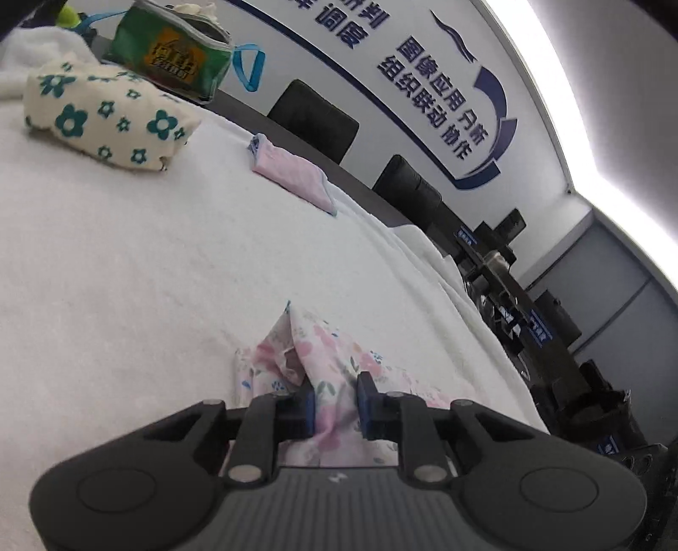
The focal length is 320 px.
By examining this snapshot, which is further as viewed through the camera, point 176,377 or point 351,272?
point 351,272

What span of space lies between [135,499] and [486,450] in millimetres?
79

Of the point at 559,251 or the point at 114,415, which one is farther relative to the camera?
the point at 559,251

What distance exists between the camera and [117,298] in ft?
0.466

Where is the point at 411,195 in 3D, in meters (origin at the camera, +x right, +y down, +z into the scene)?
(0.439, -0.664, 1.786)

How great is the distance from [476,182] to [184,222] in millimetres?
3721

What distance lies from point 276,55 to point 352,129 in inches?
45.30

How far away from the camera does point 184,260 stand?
0.662ft

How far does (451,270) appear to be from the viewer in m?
0.765

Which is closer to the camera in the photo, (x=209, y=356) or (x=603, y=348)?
(x=209, y=356)

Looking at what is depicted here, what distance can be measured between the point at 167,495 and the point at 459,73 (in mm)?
3358

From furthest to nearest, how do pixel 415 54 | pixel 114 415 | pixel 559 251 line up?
1. pixel 559 251
2. pixel 415 54
3. pixel 114 415

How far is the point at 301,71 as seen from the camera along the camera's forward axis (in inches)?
79.52

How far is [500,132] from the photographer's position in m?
2.780

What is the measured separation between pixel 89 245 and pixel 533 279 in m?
4.761

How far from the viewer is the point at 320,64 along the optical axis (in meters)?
2.011

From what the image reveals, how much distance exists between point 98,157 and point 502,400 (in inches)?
25.97

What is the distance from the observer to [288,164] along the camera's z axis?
0.468 meters

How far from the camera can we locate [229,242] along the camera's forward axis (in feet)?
0.844

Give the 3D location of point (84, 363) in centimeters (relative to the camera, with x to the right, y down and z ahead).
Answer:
(-11.5, 2.6, 10.7)

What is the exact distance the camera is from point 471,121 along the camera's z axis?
2649mm

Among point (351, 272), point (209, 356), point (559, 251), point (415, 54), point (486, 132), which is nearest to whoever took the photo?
point (209, 356)

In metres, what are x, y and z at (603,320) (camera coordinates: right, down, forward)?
(3.419, 0.191, 3.004)
